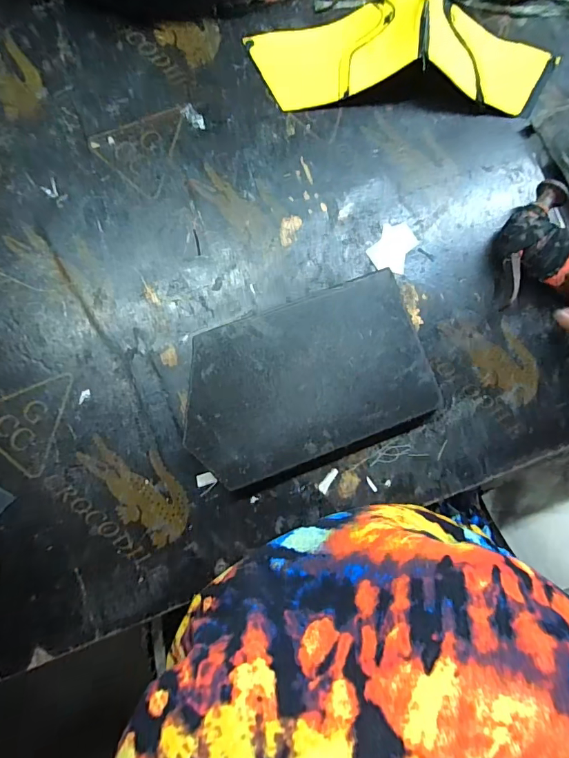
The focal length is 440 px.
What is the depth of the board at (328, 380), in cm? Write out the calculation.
Opposite edges: (183, 441), (424, 349)
Physical size ≈ 22.3 cm
Apparent size = √((424 - 183)² + (441 - 349)²) = 258 px
Depth = focal length · physical size / apparent size = 440 · 22.3 / 258 = 38.0 cm
